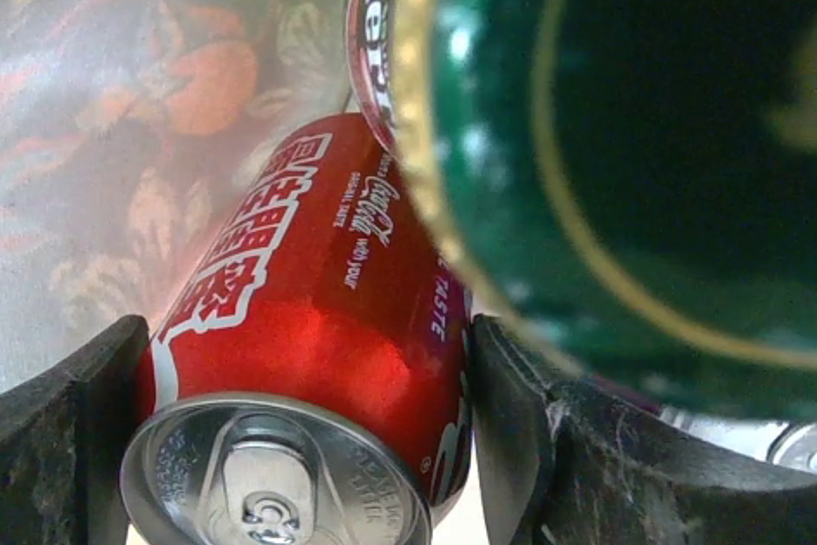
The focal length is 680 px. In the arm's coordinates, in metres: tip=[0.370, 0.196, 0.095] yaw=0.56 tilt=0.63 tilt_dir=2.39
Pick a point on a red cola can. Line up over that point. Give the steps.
Red cola can: pixel (305, 379)
Where the gripper would land: (311, 327)
Offset right in the image ≈ 0.009 m
Offset up in the image ≈ 0.013 m, after correcting for the viewing angle (in raw pixels, the point is below the landing spot)
Image right, in the arm's axes = (cos(yaw), sin(yaw)) = (cos(0.56), sin(0.56)) = (0.847, 0.531)
Image up, in the arm's axes = (-sin(yaw), cos(yaw)) = (-0.531, 0.847)
Move = offset right · image right + offset up · image up = 0.009 · (0.847, 0.531) + 0.013 · (-0.531, 0.847) = (0.001, 0.016) m
Goal = tip + move = (0.370, 0.196) + (0.001, 0.016) = (0.371, 0.212) m
Distance to move = √(0.001² + 0.016²) = 0.016 m
Lined up before the move (within 0.02 m)? 0.016 < 0.02, so yes
